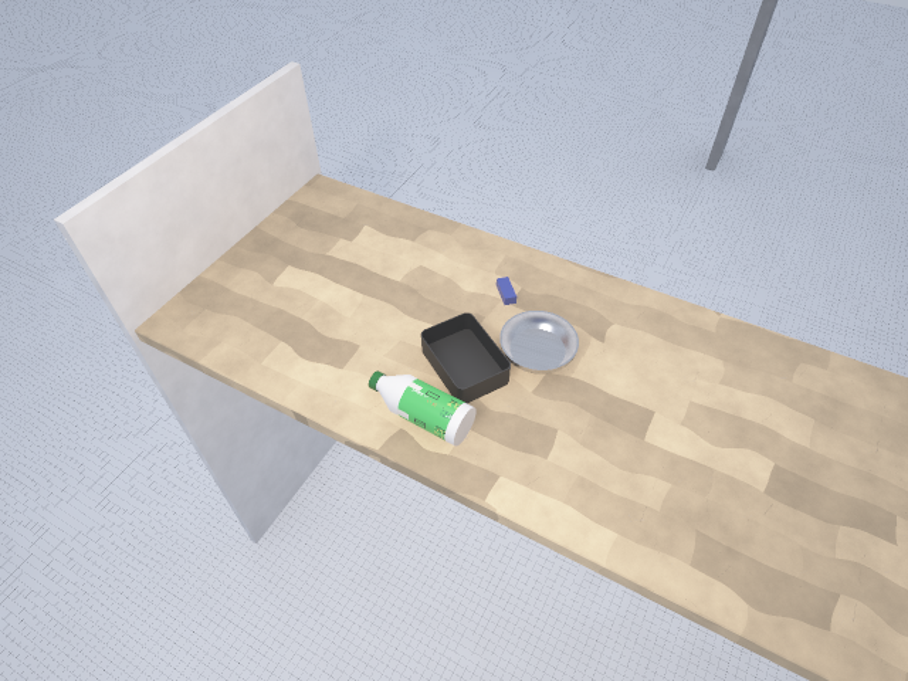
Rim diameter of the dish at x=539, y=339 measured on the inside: 12 cm
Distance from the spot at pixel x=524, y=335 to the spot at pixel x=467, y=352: 10 cm
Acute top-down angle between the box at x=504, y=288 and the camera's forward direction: 14°
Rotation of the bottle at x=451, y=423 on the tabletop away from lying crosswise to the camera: 32°
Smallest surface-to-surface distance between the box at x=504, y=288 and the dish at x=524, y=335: 5 cm
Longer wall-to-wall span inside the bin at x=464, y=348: 13 cm
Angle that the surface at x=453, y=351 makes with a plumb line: 90°
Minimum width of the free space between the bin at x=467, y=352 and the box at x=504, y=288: 8 cm
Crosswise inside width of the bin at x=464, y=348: 9 cm
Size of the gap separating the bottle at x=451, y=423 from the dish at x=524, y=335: 11 cm
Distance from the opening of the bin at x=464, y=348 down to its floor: 4 cm
